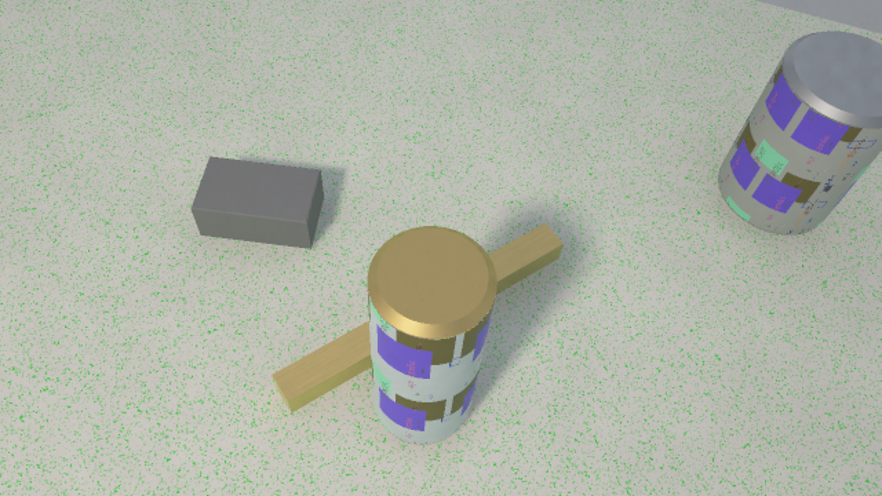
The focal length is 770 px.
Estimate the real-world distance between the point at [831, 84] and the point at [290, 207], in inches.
12.2 inches.
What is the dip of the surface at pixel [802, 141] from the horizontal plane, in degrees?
90°.
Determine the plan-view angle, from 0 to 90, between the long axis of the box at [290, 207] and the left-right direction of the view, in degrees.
7°.
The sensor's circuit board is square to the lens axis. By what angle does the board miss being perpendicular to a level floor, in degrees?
57°.
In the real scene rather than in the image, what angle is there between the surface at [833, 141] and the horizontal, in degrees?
90°.
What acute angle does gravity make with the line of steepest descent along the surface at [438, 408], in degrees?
0°.
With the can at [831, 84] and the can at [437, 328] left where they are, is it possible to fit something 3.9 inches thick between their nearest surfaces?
Yes.
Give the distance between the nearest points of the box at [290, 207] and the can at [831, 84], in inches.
10.2 inches.
